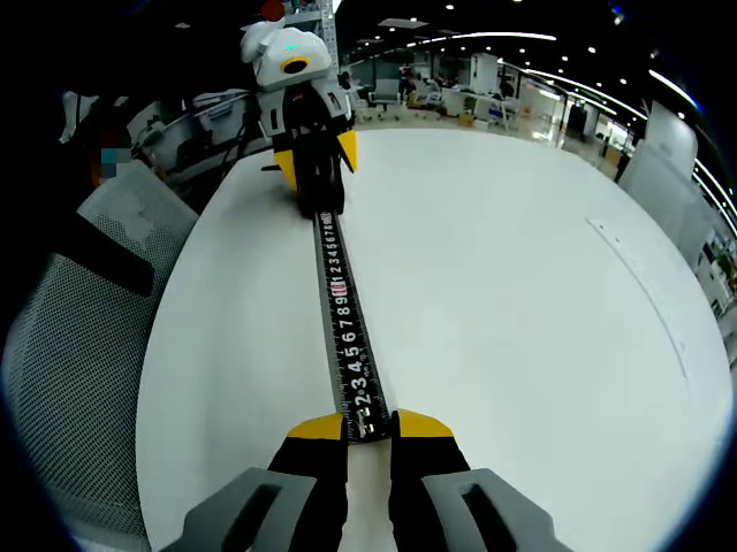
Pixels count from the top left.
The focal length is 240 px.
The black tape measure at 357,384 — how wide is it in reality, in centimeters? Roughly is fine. 3 centimeters
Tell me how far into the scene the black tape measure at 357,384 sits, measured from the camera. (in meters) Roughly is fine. Its depth is about 0.13 meters.
